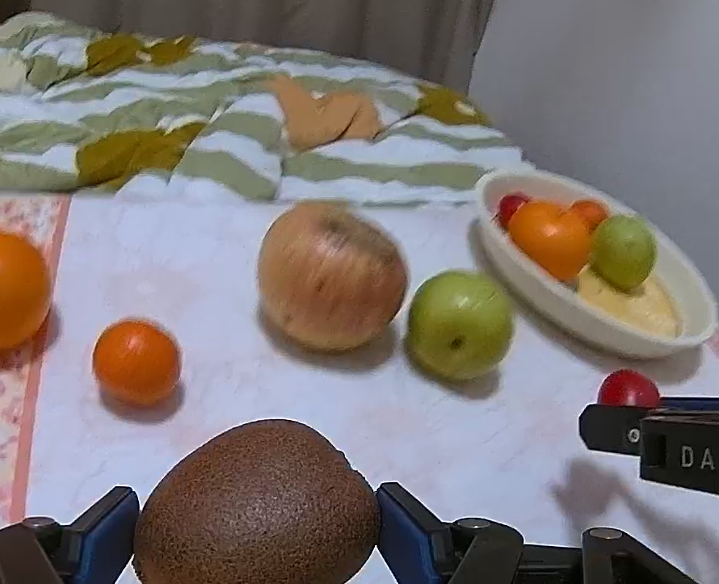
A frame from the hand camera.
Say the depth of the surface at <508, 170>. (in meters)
The camera is 0.458m from the surface at <508, 170>.

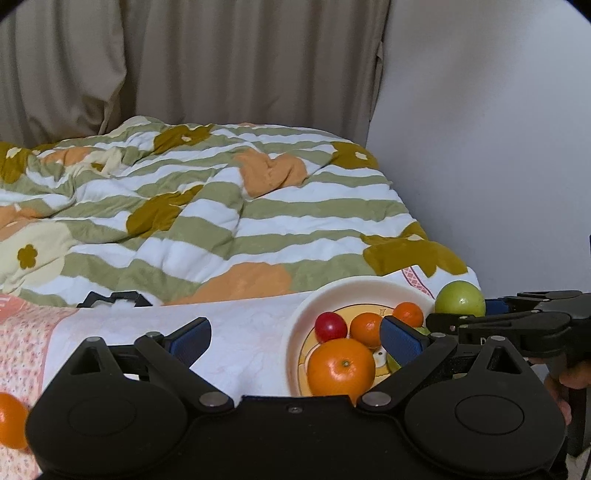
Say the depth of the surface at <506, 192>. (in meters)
The camera is 0.553m from the surface at <506, 192>.

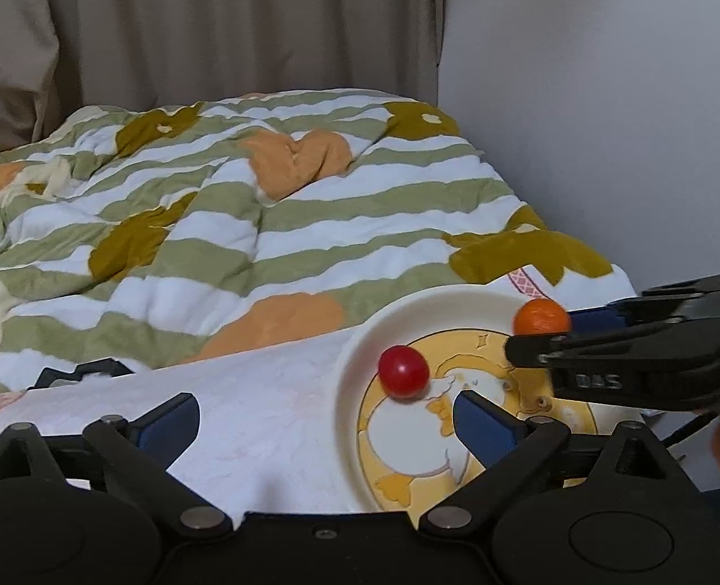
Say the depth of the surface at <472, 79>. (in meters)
The camera is 1.011m from the surface at <472, 79>.

